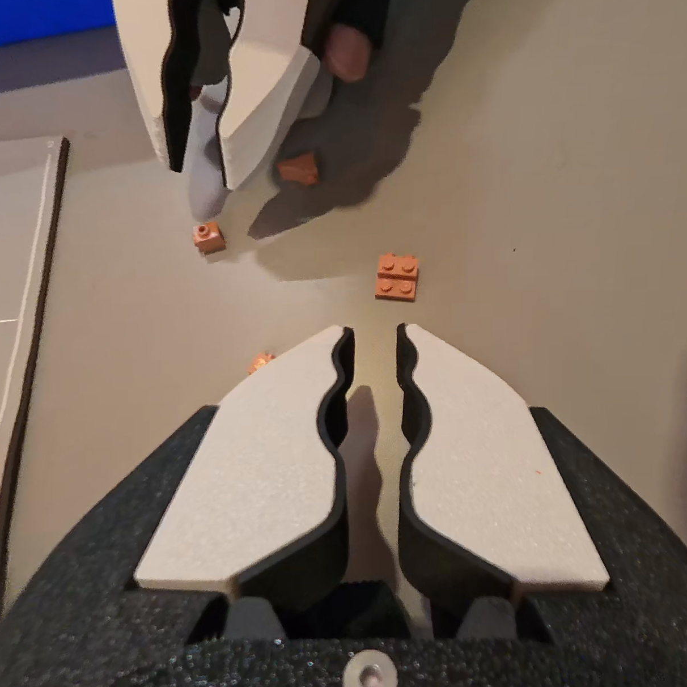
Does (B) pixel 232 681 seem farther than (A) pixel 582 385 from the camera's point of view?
No

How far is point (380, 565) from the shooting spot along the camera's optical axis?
150mm

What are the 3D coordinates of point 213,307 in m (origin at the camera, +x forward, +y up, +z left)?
(0.193, 0.014, 0.052)

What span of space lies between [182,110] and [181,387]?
10.4 cm

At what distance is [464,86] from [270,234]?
12.1cm

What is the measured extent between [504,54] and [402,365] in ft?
0.651

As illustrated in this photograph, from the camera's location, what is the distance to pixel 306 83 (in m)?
0.166

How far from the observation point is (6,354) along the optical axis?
0.190 metres

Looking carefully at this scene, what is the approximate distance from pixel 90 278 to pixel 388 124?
15.0cm

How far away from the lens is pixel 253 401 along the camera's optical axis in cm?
9.7

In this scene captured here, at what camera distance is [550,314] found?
0.582 ft

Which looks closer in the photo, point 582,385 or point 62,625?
point 62,625

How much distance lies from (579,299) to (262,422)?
0.146 m

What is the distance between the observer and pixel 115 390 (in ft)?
0.603

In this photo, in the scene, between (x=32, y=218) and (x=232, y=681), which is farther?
(x=32, y=218)

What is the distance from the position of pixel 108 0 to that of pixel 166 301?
6.56 inches

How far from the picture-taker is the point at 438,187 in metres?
0.205

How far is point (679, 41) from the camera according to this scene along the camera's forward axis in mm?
222

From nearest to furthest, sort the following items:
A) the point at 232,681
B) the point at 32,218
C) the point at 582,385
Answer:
the point at 232,681 → the point at 582,385 → the point at 32,218

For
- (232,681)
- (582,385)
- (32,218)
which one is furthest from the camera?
(32,218)

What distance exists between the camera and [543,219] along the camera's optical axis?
193mm

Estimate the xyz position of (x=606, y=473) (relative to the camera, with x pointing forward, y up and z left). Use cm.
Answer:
(7.5, -2.3, -4.6)

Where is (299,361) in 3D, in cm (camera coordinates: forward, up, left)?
(10.9, -0.5, 1.0)
